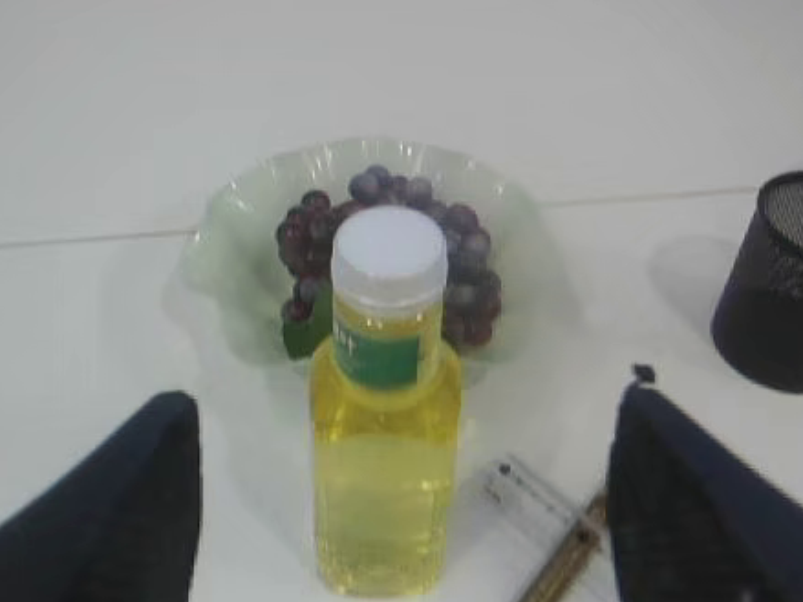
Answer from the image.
Along the viewing direction, how far away is the bottle near (385, 410)?
A: 16.5 cm B: 11.6 cm C: 23.6 cm D: 33.5 cm
-> D
Lateral offset, tool tip to the bottle near (385, 410)?
-> left 0.5 cm
